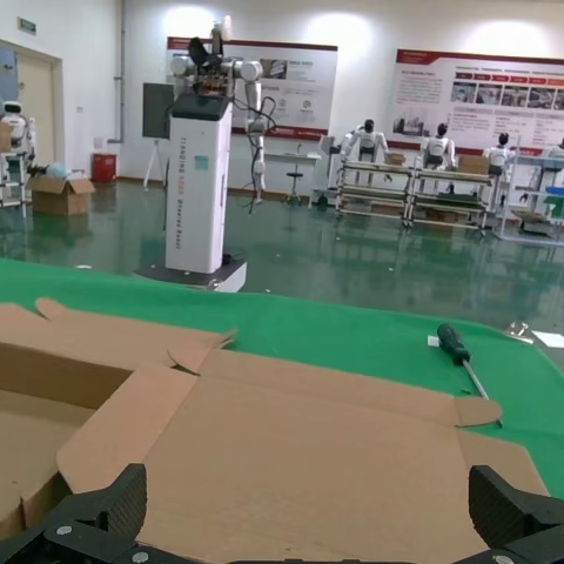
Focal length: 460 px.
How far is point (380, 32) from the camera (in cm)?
599.5
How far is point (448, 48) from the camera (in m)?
5.907
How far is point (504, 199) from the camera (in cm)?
577.9
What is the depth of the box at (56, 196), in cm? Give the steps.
True span ≈ 61.3 cm
Endpoints: (33, 195), (90, 198)
Span in the image = √((90 − 33)² + (198 − 195)²) = 57 px
Depth = focal length × true span ÷ span in the image = 460 × 61.3 ÷ 57 = 494.7 cm
